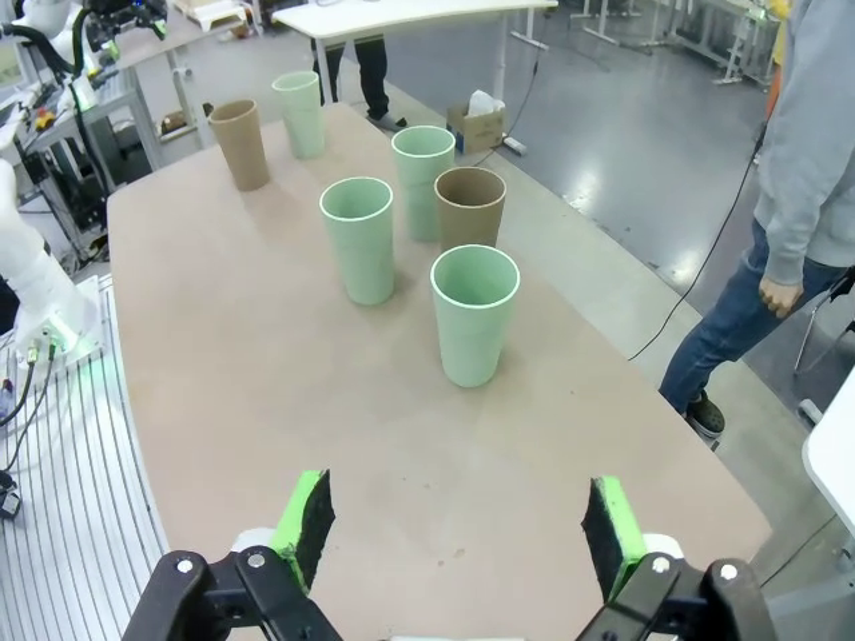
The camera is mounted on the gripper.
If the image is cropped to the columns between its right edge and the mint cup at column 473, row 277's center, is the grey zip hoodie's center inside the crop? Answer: yes
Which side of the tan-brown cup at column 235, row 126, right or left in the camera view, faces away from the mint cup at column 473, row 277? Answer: left
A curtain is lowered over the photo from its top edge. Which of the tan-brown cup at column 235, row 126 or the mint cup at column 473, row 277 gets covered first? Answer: the tan-brown cup
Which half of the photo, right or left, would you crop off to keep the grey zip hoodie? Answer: left
